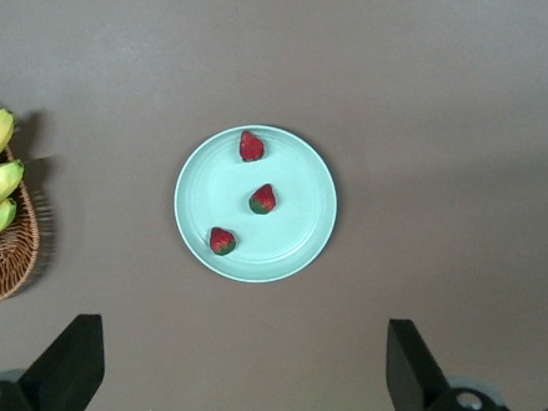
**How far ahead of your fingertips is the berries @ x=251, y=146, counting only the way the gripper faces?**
Only counting the approach direction, the berries @ x=251, y=146 is forward of the fingertip plane by 0.422 m.

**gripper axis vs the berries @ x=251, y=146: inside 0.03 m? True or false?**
false

